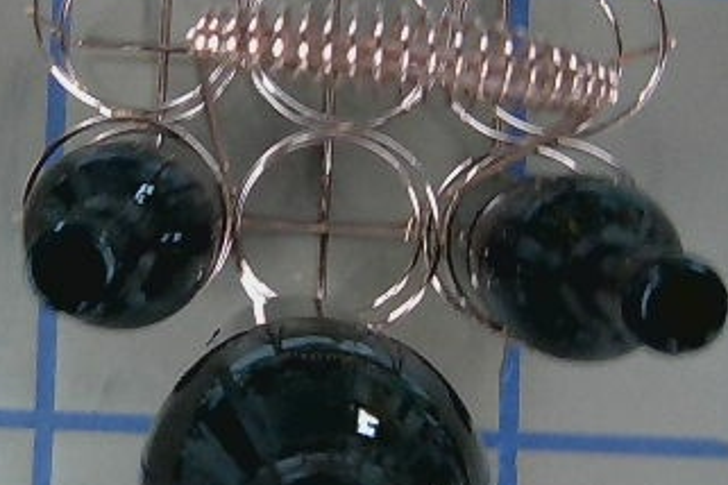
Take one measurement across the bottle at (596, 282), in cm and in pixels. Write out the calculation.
Actual size ~ 6.5 cm
Endpoints: (596, 177), (596, 359)
Apparent size = 359 - 177 = 182 px
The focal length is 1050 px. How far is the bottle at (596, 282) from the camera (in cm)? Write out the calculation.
Depth = focal length * actual size / apparent size = 1050 * 6.5 / 182 = 37.5 cm
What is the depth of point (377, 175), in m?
0.540
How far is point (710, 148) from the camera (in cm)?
54.0
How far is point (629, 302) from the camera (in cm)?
31.8
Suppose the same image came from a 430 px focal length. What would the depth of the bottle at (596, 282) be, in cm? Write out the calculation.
Depth = focal length * actual size / apparent size = 430 * 6.5 / 182 = 15.4 cm
